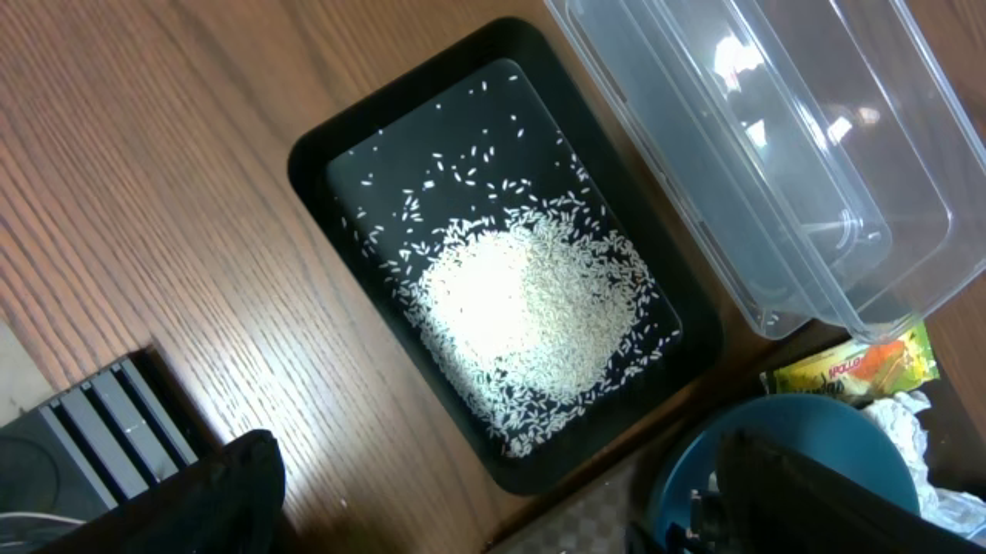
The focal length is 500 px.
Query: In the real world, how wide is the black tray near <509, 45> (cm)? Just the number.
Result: 19.9
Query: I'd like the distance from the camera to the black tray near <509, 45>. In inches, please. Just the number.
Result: 13.7
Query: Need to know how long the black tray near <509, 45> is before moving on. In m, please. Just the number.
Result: 0.289
